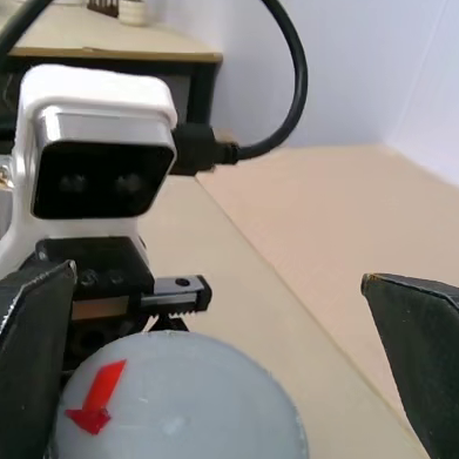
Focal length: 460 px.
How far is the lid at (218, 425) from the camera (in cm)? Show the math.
Physical size: about 5.1 cm
Endpoints: (63, 392), (306, 445)
Apparent size = sqrt((306 - 63)^2 + (445 - 392)^2) = 249 px
Distance from the camera = focal length * physical size / apparent size = 460 * 5.1 / 249 = 9.4 cm
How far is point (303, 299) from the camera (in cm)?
43.2
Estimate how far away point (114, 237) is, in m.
0.166
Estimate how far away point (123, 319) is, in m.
0.161
